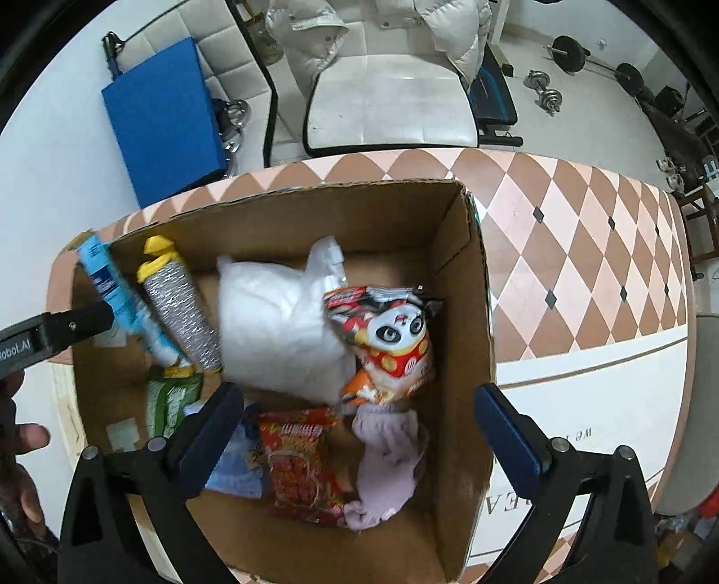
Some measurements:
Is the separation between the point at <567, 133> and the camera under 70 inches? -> yes
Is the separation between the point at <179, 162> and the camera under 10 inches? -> no
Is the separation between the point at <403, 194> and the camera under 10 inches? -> yes
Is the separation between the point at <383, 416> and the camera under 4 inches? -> no
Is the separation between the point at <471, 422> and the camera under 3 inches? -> no
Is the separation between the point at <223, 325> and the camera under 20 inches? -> yes
